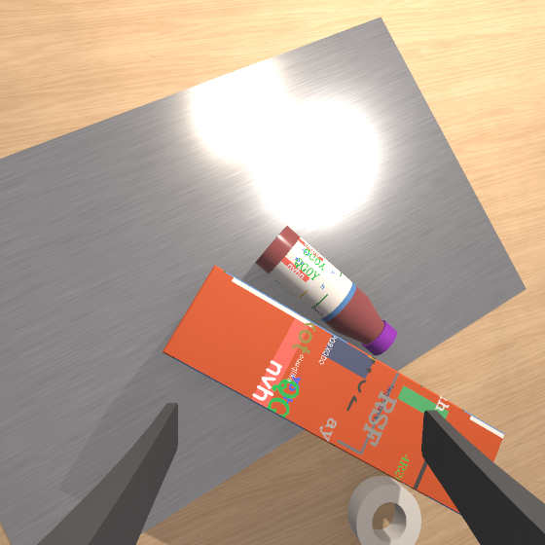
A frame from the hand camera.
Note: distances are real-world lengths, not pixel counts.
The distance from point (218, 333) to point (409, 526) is 26.4 centimeters.
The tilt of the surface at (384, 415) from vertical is 90 deg.
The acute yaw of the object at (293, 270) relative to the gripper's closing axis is 38 deg.
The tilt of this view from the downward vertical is 12 deg.
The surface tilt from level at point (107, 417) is 0 deg.
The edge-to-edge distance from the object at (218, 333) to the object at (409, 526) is 2.4 centimeters.
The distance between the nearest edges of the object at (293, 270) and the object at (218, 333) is 1.5 centimeters.
